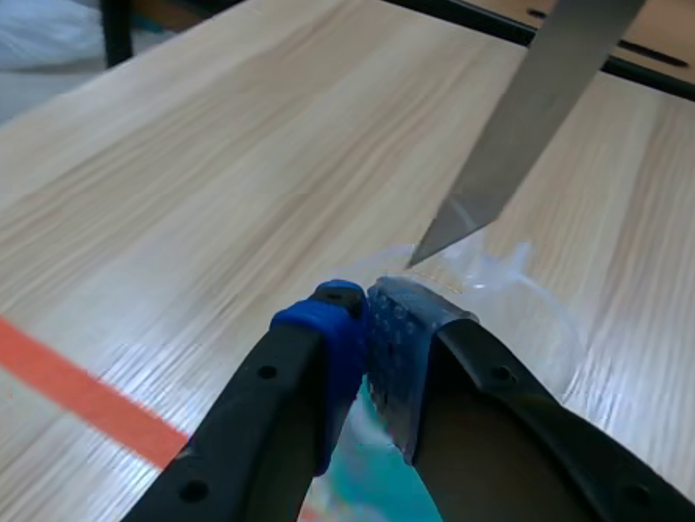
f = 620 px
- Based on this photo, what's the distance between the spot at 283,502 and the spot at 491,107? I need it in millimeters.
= 494
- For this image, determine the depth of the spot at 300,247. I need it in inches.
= 14.5
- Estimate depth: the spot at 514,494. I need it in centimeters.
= 7.9
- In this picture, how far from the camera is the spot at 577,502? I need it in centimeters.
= 6.6
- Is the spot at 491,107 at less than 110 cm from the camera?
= yes
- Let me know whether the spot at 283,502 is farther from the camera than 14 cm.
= no
